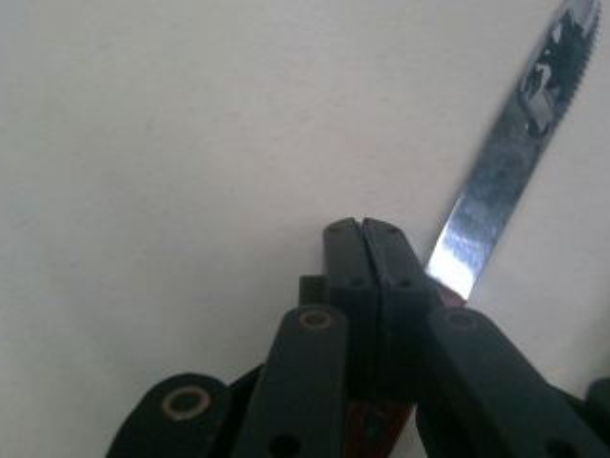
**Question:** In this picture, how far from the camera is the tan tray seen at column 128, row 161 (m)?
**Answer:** 0.125

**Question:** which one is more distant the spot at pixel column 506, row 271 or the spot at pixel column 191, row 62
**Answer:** spot at pixel column 191, row 62

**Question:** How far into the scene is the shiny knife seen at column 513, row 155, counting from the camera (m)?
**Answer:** 0.112

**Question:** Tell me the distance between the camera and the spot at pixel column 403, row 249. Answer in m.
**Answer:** 0.085

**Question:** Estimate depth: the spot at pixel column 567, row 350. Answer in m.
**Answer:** 0.102

